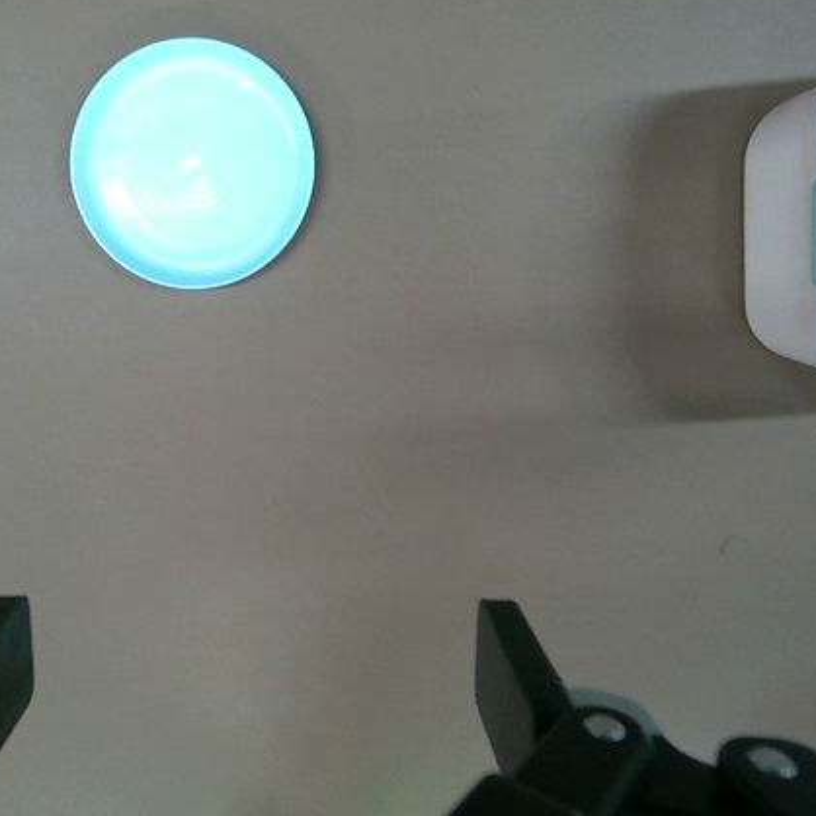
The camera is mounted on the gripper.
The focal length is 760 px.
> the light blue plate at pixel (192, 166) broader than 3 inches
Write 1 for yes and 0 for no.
1
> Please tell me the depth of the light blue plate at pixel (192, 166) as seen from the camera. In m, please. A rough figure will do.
0.58 metres
